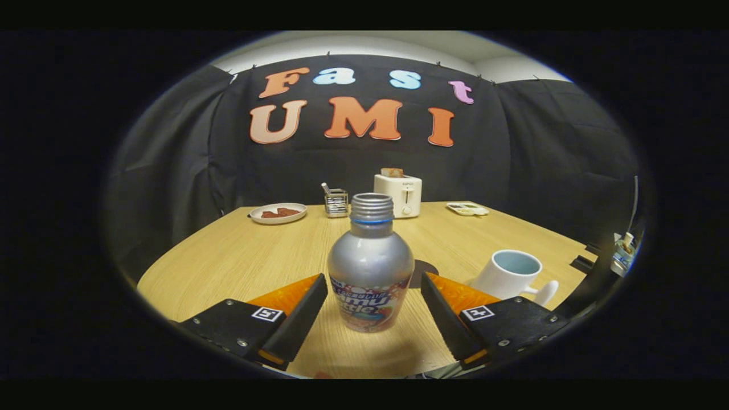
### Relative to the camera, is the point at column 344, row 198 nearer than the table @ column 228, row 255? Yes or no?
No

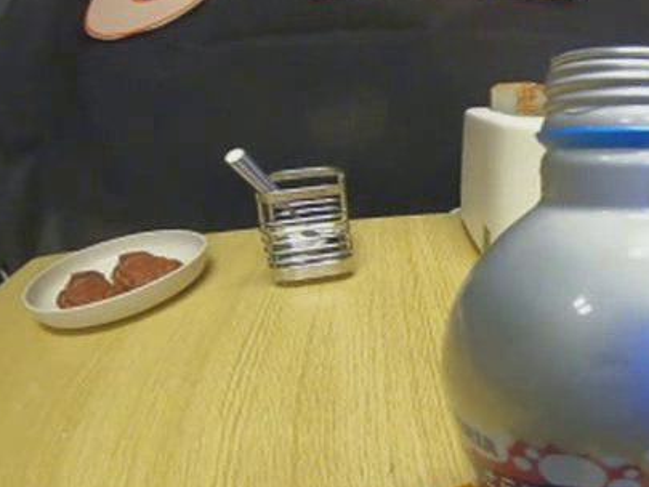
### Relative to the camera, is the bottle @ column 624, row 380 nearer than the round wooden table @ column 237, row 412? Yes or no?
Yes

